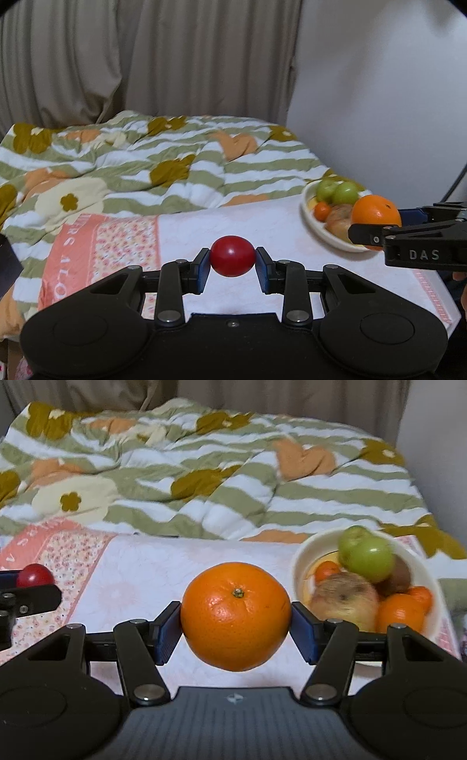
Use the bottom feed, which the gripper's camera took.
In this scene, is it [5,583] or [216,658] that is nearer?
[216,658]

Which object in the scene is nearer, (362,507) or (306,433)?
(362,507)

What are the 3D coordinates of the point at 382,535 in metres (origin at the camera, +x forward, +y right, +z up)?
(0.364, 0.205, 0.043)

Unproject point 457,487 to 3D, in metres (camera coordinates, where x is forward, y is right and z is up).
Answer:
(0.738, 0.753, 0.254)

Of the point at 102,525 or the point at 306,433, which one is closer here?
the point at 102,525

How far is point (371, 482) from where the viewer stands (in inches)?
31.76

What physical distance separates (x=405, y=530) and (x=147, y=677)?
25.59 inches

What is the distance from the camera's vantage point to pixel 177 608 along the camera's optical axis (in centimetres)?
13.3

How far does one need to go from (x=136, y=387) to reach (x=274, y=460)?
0.855m

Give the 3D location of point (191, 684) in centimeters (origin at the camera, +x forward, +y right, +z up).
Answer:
(27.4, -4.1, -11.4)

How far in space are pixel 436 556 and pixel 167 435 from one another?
966mm

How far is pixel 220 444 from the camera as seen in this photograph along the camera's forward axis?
0.953 meters

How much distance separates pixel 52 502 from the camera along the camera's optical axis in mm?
711

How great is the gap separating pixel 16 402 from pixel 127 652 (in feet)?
6.035

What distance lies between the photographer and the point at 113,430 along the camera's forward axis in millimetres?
964

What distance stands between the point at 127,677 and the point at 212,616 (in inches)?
2.19

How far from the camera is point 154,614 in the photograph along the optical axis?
0.327m

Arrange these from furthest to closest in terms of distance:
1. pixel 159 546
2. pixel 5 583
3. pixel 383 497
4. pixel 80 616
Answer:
pixel 383 497, pixel 159 546, pixel 80 616, pixel 5 583

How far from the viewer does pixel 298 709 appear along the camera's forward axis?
0.055 metres

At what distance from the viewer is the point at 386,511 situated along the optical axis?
0.728 metres

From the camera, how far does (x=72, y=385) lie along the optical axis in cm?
106.3

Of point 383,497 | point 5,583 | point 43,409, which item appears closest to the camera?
point 5,583

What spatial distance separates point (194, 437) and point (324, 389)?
0.694 meters
